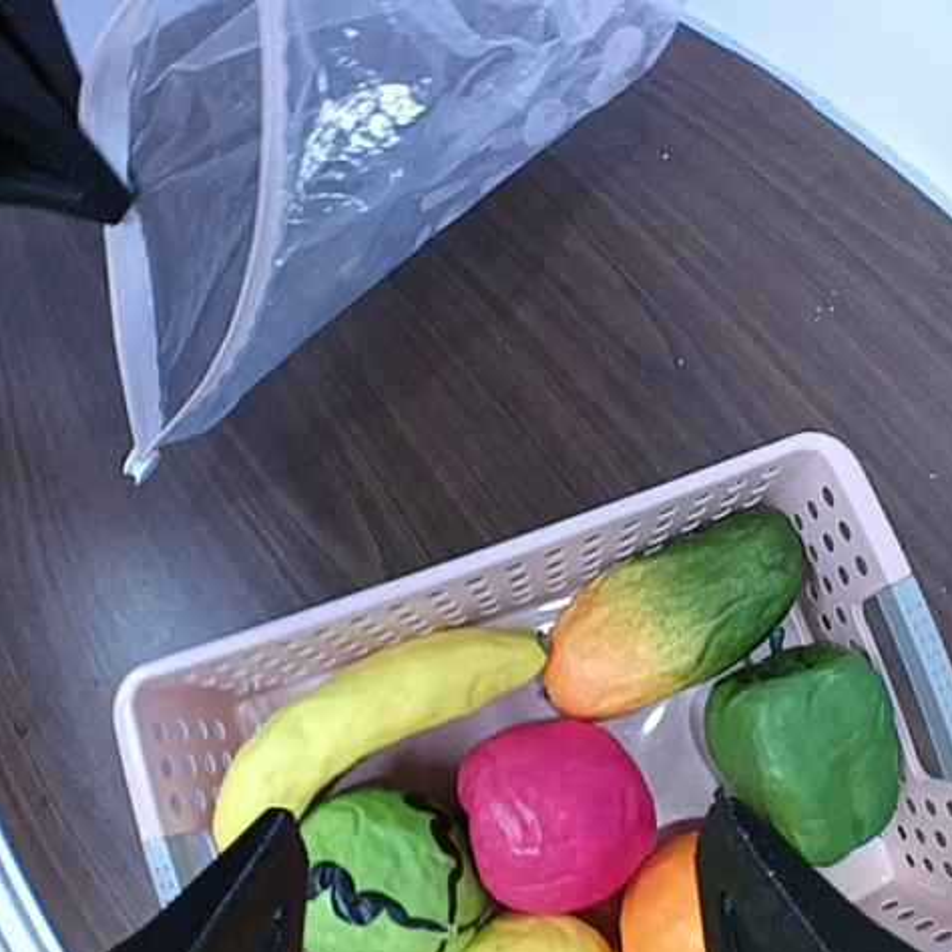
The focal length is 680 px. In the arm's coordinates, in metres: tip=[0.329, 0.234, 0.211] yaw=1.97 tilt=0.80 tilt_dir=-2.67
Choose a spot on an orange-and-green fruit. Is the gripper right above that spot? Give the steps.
Orange-and-green fruit: pixel (665, 621)
Where the gripper would land: (530, 785)
Gap right in the image ≈ 0.051 m
Gap up in the image ≈ 0.057 m
Image right, in the arm's axes = (cos(yaw), sin(yaw)) = (cos(1.97), sin(1.97)) = (-0.389, 0.921)
Image up, in the arm's axes = (-sin(yaw), cos(yaw)) = (-0.921, -0.389)
Move = gap right × image right + gap up × image up = 0.051 × (-0.389, 0.921) + 0.057 × (-0.921, -0.389) = (-0.072, 0.025) m
Goal = tip + move = (0.329, 0.234) + (-0.072, 0.025) = (0.257, 0.259) m
Distance to move = √((-0.072)² + 0.025²) = 0.076 m
Lined up (within 0.02 m)? 0.076 ≥ 0.02, so no
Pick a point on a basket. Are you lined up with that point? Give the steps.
Basket: pixel (932, 878)
Where the gripper would land: (530, 785)
Gap right in the image ≈ 0.167 m
Gap up in the image ≈ -0.063 m
Image right, in the arm's axes = (cos(yaw), sin(yaw)) = (cos(1.97), sin(1.97)) = (-0.389, 0.921)
Image up, in the arm's axes = (-sin(yaw), cos(yaw)) = (-0.921, -0.389)
Move = gap right × image right + gap up × image up = 0.167 × (-0.389, 0.921) + (-0.063) × (-0.921, -0.389) = (-0.007, 0.178) m
Goal = tip + move = (0.329, 0.234) + (-0.007, 0.178) = (0.322, 0.412) m
Distance to move = √((-0.007)² + 0.178²) = 0.178 m
Lined up (within 0.02 m)? 0.178 ≥ 0.02, so no
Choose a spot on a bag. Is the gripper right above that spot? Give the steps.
Bag: pixel (294, 141)
Where the gripper would land: (530, 785)
Gap right in the image ≈ -0.051 m
Gap up in the image ≈ 0.157 m
Image right, in the arm's axes = (cos(yaw), sin(yaw)) = (cos(1.97), sin(1.97)) = (-0.389, 0.921)
Image up, in the arm's axes = (-sin(yaw), cos(yaw)) = (-0.921, -0.389)
Move = gap right × image right + gap up × image up = -0.051 × (-0.389, 0.921) + 0.157 × (-0.921, -0.389) = (-0.125, -0.108) m
Goal = tip + move = (0.329, 0.234) + (-0.125, -0.108) = (0.204, 0.126) m
Distance to move = √((-0.125)² + (-0.108)²) = 0.165 m
Lined up (within 0.02 m)? 0.165 ≥ 0.02, so no
